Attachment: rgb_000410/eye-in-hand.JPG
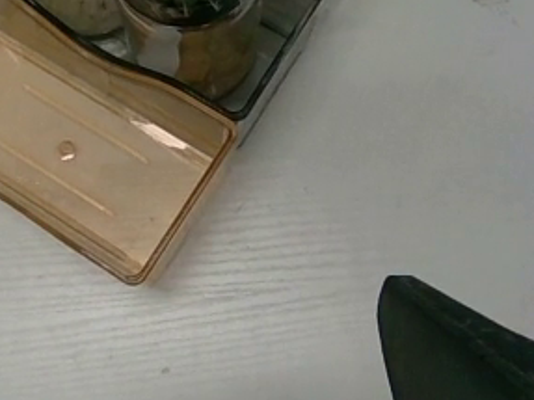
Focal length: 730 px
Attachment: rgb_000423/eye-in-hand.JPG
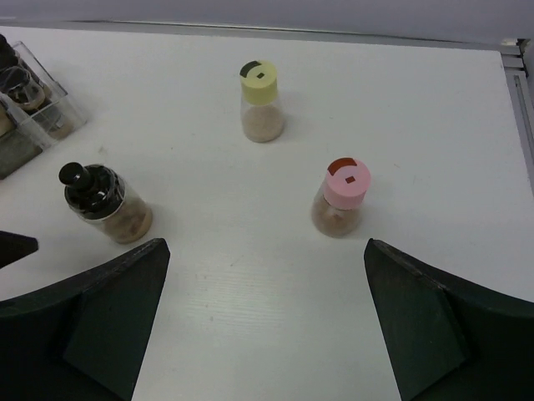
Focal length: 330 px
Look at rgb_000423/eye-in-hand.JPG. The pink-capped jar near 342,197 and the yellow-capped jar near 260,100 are 0.17 meters apart.
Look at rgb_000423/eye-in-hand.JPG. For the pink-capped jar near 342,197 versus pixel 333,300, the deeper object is pixel 333,300.
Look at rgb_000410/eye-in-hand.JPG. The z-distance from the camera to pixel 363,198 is 0.36 meters.
